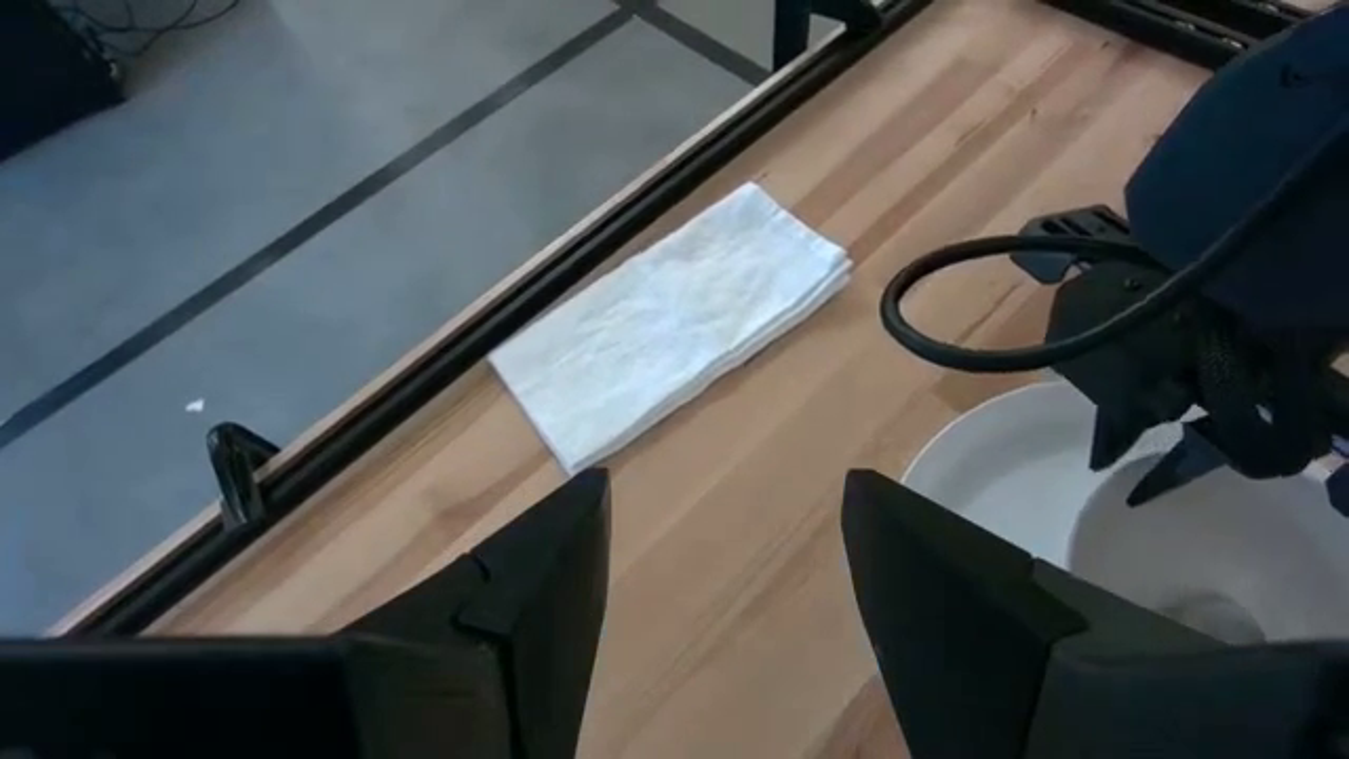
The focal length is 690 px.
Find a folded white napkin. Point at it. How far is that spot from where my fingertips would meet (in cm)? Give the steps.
Where the fingertips would meet: at (742, 505), depth ≈ 11.0 cm
Folded white napkin: at (675, 317), depth ≈ 47.1 cm
Forward = object depth - fingertip depth = 47.1 - 11.0 = 36.1 cm
Right of the fingertips ≈ -1.3 cm
Down from the fingertips ≈ -6.6 cm
Total distance = √(forward² + right² + down²) = √(36.1² + (-1.3)² + (-6.6)²) = 36.7 cm
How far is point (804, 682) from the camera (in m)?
0.36
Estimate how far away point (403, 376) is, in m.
0.47
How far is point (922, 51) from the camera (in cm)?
58.8
